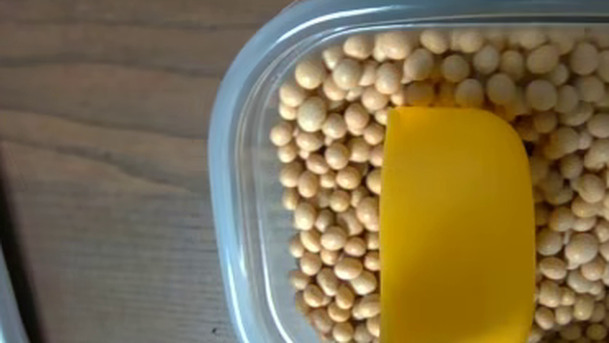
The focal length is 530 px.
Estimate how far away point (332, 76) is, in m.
0.127
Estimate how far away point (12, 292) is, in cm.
25.0
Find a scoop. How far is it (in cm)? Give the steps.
Location: (457, 209)
Edges: (381, 246), (534, 246)
Apparent span = 534 - 381 = 153 px
Actual span ~ 3.2 cm
Distance from the camera = focal length * actual span / apparent span = 530 * 3.2 / 153 = 11.1 cm
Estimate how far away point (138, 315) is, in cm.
24.9
